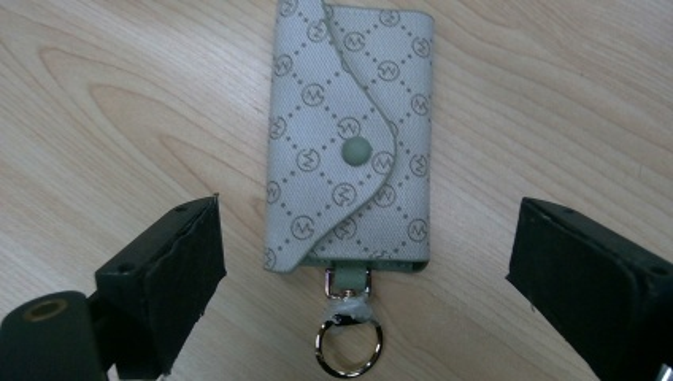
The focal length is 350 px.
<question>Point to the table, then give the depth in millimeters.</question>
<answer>(96, 96), 151 millimetres</answer>
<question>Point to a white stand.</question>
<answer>Not in the image.</answer>
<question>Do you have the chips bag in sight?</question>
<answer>No.</answer>
